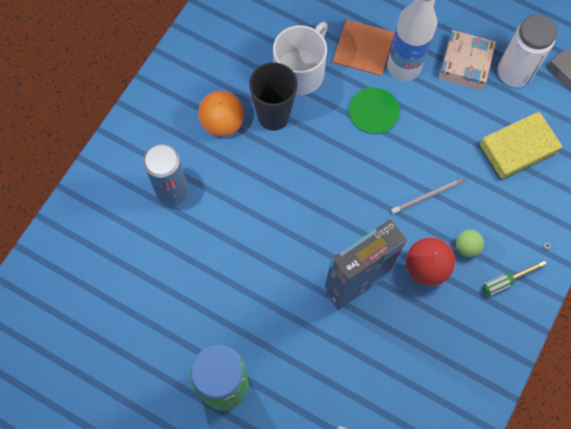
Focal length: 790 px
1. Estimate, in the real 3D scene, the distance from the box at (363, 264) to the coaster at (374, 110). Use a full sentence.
The coaster at (374, 110) lies at a distance from the box at (363, 264) of about 0.38 m.
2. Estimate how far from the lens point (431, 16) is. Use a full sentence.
The distance from the camera to point (431, 16) comes out to 1.20 m.
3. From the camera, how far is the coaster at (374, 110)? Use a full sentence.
The distance from the camera to the coaster at (374, 110) is 1.33 m.
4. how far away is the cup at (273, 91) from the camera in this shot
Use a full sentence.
In this image, the depth of the cup at (273, 91) is roughly 1.30 m.
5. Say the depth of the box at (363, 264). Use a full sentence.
The camera depth at the box at (363, 264) is 1.05 m.
